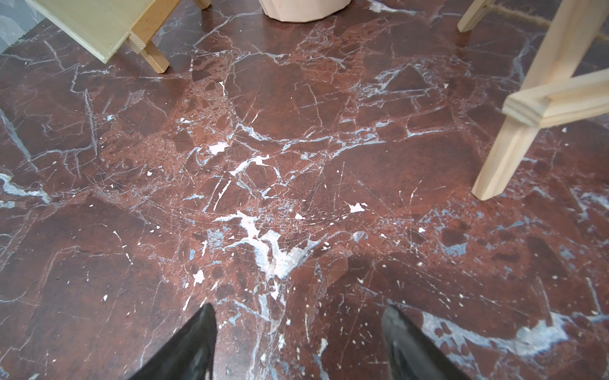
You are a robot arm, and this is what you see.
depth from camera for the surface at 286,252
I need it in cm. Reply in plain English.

The surface at 286,252 sits about 17.5 centimeters away.

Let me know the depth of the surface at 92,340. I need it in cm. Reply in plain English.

That's 16.7 centimeters.

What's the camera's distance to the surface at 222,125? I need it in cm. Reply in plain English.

About 24.7 centimeters.

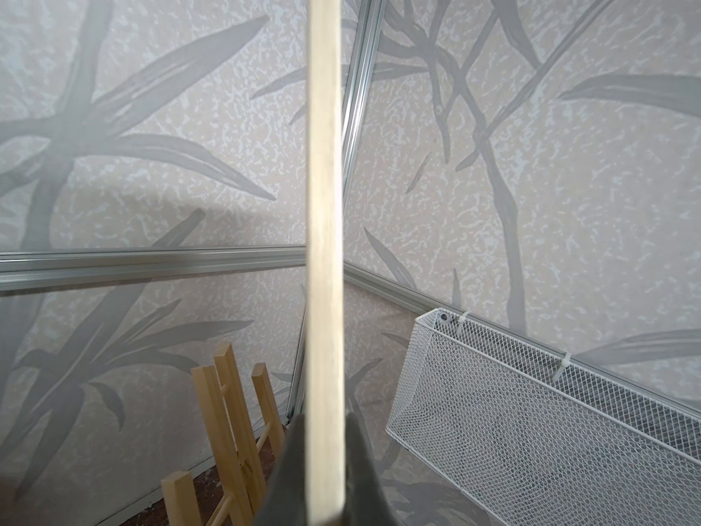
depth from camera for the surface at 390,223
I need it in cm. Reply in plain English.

The surface at 390,223 sits about 56.8 centimeters away.

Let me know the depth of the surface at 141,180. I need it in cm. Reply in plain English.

That's 34.8 centimeters.

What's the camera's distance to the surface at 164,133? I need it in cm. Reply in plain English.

About 35.4 centimeters.

